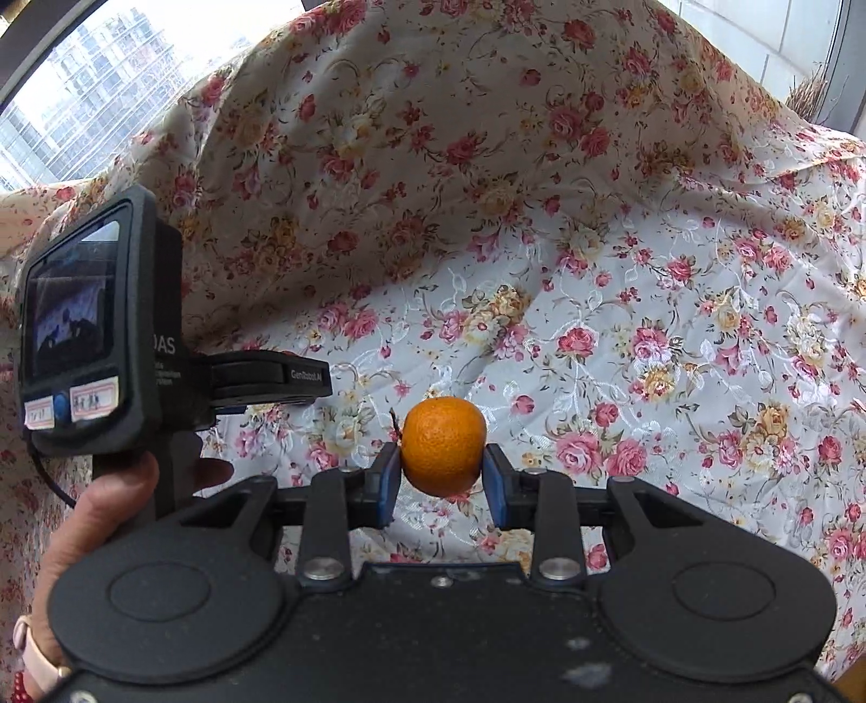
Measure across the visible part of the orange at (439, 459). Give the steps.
Actual span ≈ 3.6 cm
Endpoints: (433, 495), (450, 397)
Span in pixels = √((450 - 433)² + (495 - 397)²) = 99 px
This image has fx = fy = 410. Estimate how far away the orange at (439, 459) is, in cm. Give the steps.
Depth = focal length · actual span / span in pixels = 410 · 3.6 / 99 = 14.9 cm
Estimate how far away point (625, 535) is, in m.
0.07
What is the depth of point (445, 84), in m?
0.23
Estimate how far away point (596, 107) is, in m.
0.25
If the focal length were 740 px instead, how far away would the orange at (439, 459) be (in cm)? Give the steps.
Depth = focal length · actual span / span in pixels = 740 · 3.6 / 99 = 26.9 cm
